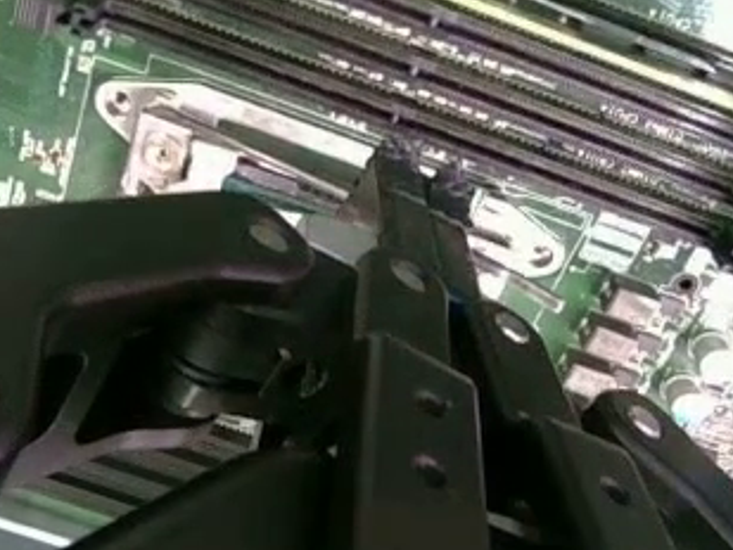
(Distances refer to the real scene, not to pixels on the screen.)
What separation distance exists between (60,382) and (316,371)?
0.03 meters

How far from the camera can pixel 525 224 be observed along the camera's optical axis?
0.650ft

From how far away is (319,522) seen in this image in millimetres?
80

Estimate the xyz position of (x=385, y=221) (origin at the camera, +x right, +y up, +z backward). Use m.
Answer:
(0.003, 0.008, -0.138)

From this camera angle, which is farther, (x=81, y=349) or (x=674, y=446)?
(x=674, y=446)

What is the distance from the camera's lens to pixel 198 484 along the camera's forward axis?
79 millimetres

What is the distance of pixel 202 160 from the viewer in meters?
0.19

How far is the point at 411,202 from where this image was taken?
0.15 meters

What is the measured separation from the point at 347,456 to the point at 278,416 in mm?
27

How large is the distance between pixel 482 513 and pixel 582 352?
132 mm

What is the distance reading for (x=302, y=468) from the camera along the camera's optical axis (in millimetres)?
85

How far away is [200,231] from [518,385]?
0.04 metres

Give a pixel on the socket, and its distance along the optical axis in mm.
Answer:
(200, 141), 187 mm

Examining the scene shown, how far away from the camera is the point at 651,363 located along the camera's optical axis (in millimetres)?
215

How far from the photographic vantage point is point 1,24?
0.18 m

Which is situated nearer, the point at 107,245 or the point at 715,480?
the point at 107,245

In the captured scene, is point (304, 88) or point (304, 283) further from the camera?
point (304, 88)

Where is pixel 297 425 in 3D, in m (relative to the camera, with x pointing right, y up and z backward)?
(-0.007, -0.016, -0.101)
